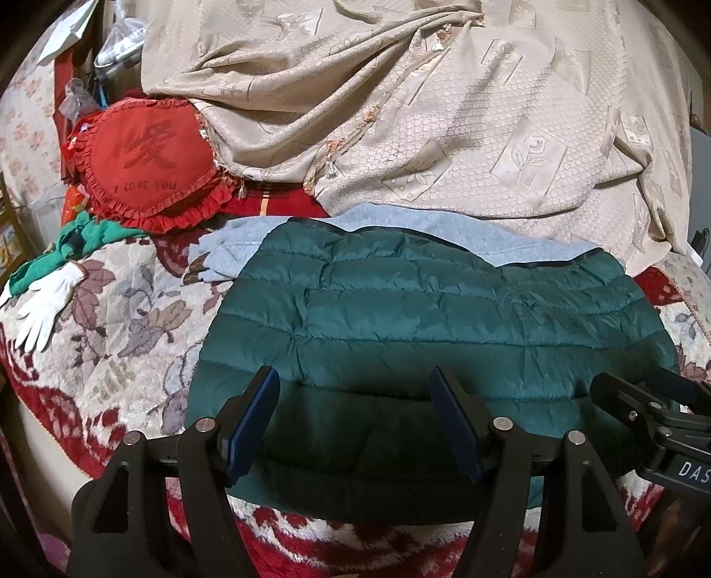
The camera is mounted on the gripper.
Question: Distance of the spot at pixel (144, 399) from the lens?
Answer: 21.4 centimetres, roughly.

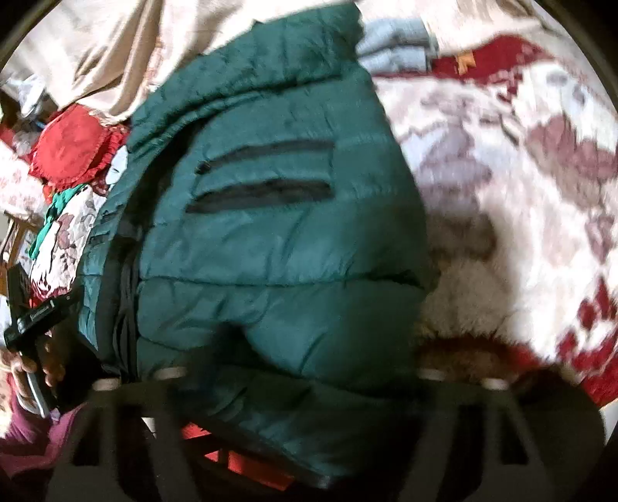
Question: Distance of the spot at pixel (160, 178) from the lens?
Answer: 22.1 centimetres, roughly.

